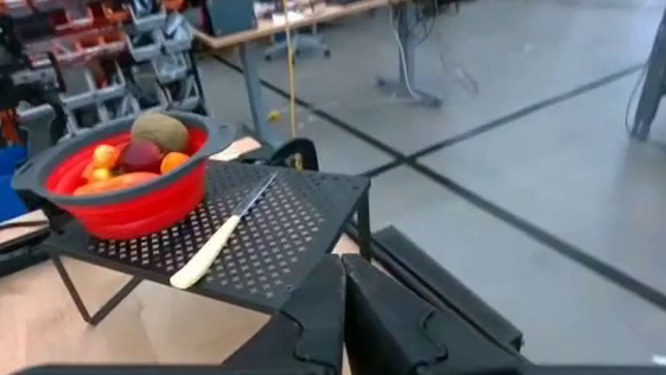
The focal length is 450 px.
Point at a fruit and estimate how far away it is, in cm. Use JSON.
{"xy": [158, 128], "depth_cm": 52.5}
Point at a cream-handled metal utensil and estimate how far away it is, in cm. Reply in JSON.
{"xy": [188, 275], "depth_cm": 41.1}
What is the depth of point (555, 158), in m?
2.313
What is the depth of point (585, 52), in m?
3.478
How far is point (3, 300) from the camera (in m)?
0.650
